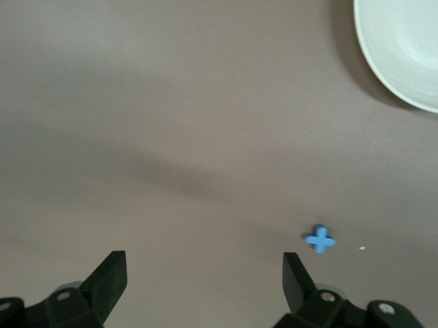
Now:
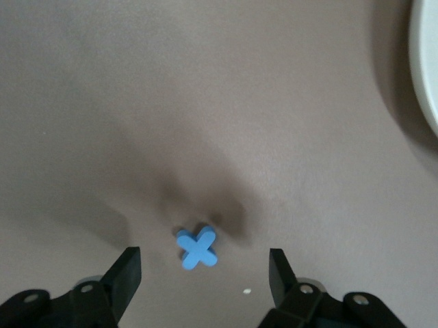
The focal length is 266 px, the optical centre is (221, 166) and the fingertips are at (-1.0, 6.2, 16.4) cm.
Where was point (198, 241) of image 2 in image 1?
[318, 235]
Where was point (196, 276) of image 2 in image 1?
[327, 254]
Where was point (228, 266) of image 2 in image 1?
[343, 239]
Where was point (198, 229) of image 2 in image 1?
[314, 229]
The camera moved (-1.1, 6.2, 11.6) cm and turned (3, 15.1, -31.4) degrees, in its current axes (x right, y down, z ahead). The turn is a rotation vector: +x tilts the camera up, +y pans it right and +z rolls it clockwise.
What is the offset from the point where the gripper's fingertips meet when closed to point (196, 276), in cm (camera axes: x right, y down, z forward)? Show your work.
Same point in image 1: (327, 254)
Lens distortion: small, but the point shifts too little to triangulate reliably
Depth ≈ 17.7 cm
Right of the camera = (x - centre x) * depth / focal length = (196 - 221) * 17.7 / 266 = -1.7 cm
Down from the camera = (y - centre y) * depth / focal length = (276 - 166) * 17.7 / 266 = 7.3 cm
From the fingertips = (right, down, depth) - fingertips = (-1.7, 7.3, 17.7) - (-1.0, 6.2, 16.4) = (-0.7, 1.1, 1.3) cm
Is that point where the fingertips would close? maybe
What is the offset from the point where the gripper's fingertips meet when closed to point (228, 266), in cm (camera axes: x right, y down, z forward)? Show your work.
Same point in image 1: (343, 239)
Lens distortion: small, but the point shifts too little to triangulate reliably
Depth ≈ 17.8 cm
Right of the camera = (x - centre x) * depth / focal length = (228 - 221) * 17.8 / 266 = 0.5 cm
Down from the camera = (y - centre y) * depth / focal length = (266 - 166) * 17.8 / 266 = 6.7 cm
From the fingertips = (right, down, depth) - fingertips = (0.5, 6.7, 17.8) - (-1.0, 6.2, 16.4) = (1.5, 0.5, 1.4) cm
Is that point where the fingertips would close? maybe
